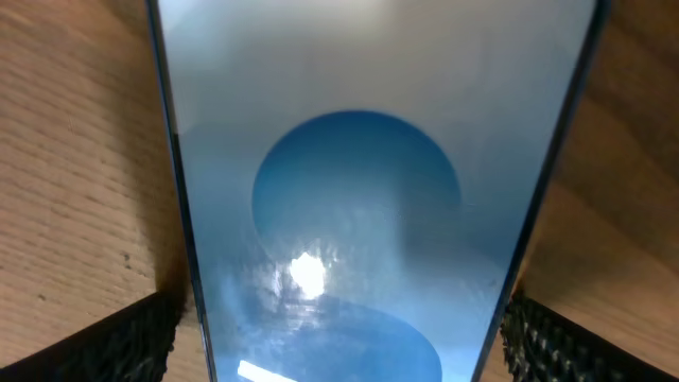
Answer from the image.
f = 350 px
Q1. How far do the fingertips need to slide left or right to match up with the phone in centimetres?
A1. 0.5 cm right

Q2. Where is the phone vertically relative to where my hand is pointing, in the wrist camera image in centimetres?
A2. 5.7 cm up

